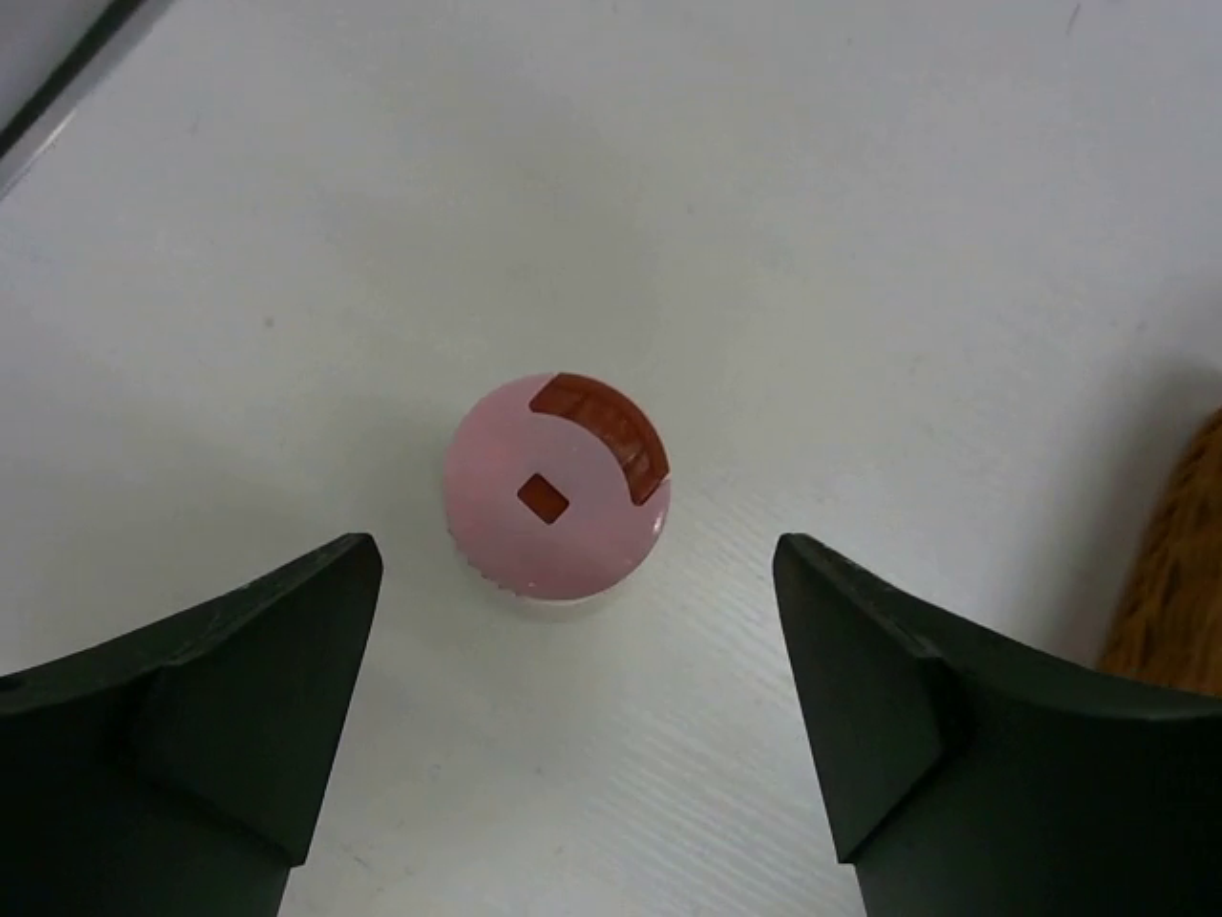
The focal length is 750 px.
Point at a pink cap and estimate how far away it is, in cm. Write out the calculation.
Location: (558, 469)
Edge pixels: (443, 487), (669, 487)
Apparent span = 669 - 443 = 226 px
Actual span ≈ 4.5 cm
Depth = focal length × actual span / apparent span = 750 × 4.5 / 226 = 14.9 cm
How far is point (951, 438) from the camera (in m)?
0.272
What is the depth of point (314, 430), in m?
0.253
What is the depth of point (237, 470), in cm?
24.9
